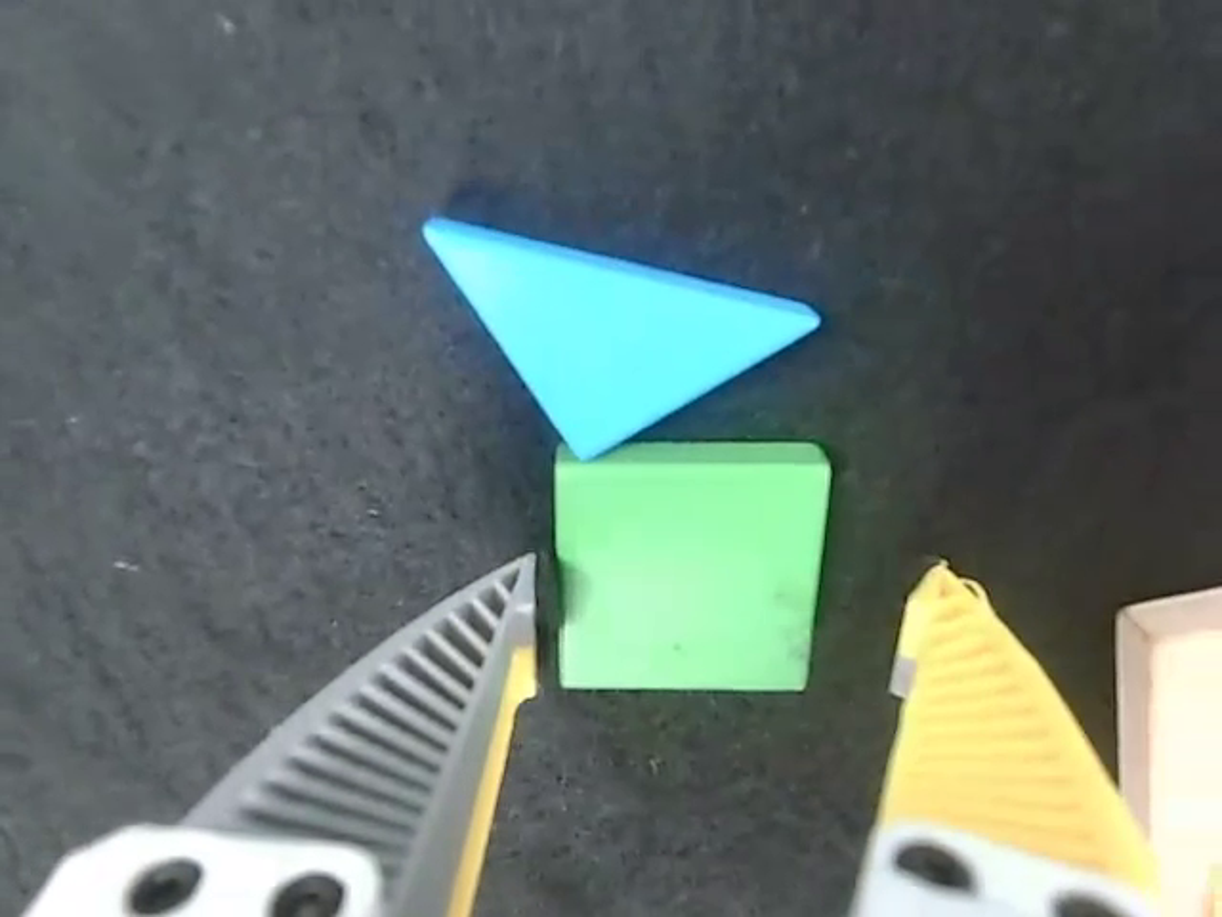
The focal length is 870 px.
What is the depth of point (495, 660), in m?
0.100
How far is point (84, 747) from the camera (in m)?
0.128
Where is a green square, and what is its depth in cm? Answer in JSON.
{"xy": [692, 562], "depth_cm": 11.3}
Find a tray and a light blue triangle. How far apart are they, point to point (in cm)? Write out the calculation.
Tray: at (1175, 698), depth ≈ 11.6 cm
Light blue triangle: at (611, 331), depth ≈ 10.0 cm
Difference in the image plane ≈ 8.9 cm
Depth difference = 11.6 - 10.0 = 1.6 cm
Straight-line distance = √(difference in the image plane² + depth difference²) = √(8.9² + 1.6²) = 9.0 cm
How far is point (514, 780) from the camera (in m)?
0.130
